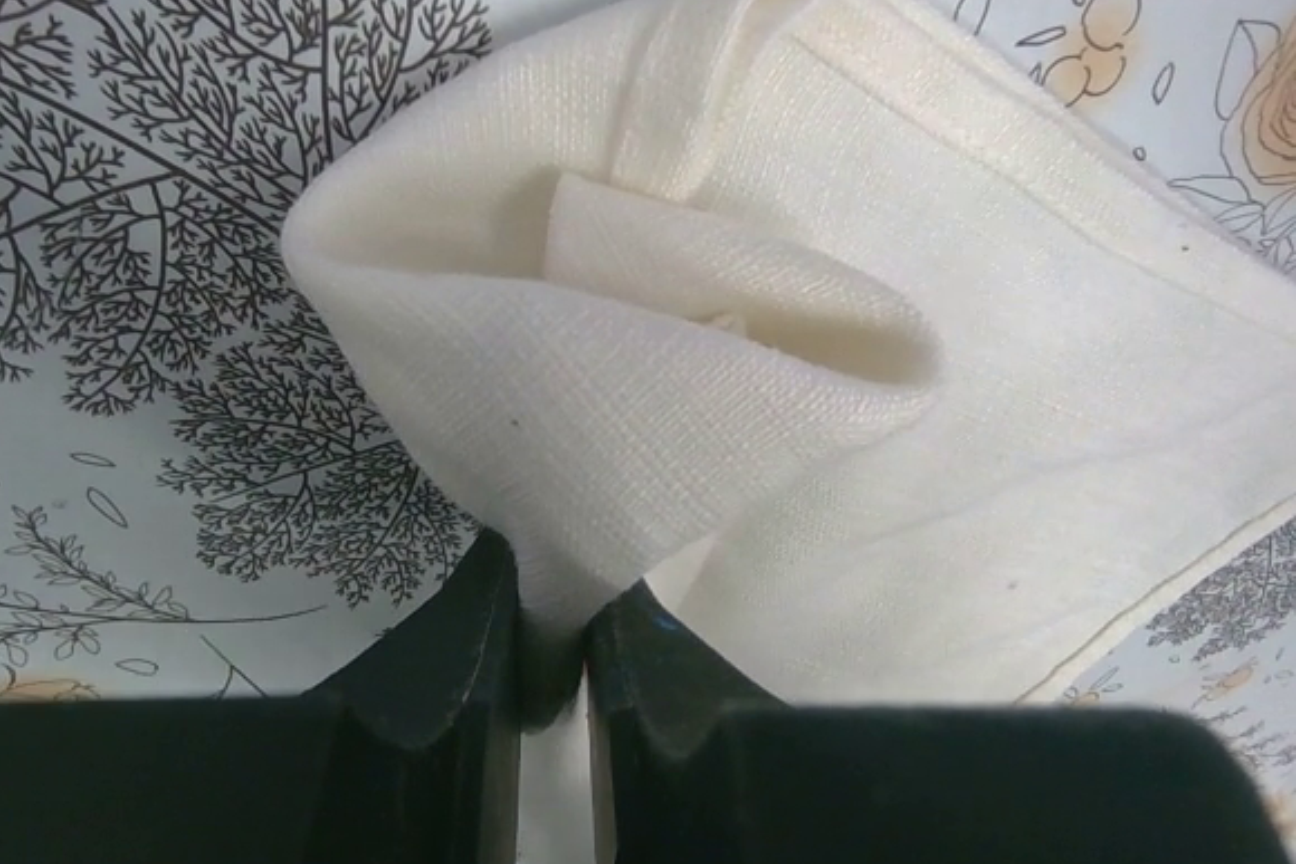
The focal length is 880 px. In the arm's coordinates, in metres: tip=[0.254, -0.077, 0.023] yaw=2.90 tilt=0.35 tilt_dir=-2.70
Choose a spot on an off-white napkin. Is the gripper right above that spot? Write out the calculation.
Off-white napkin: pixel (742, 289)
Going straight down, the gripper lands at: (541, 510)
Gap right in the picture ≈ 0.031 m
Gap up in the picture ≈ 0.042 m
Picture right, in the arm's axes = (cos(yaw), sin(yaw)) = (cos(2.90), sin(2.90)) = (-0.971, 0.239)
Picture up, in the arm's axes = (-sin(yaw), cos(yaw)) = (-0.239, -0.971)
Move = gap right * picture right + gap up * picture up = 0.031 * (-0.971, 0.239) + 0.042 * (-0.239, -0.971) = (-0.040, -0.033) m
Goal = tip + move = (0.254, -0.077) + (-0.040, -0.033) = (0.214, -0.110) m
Length of the move = sqrt((-0.040)^2 + (-0.033)^2) = 0.052 m
Lined up (within 0.02 m)? 0.052 >= 0.02, so no
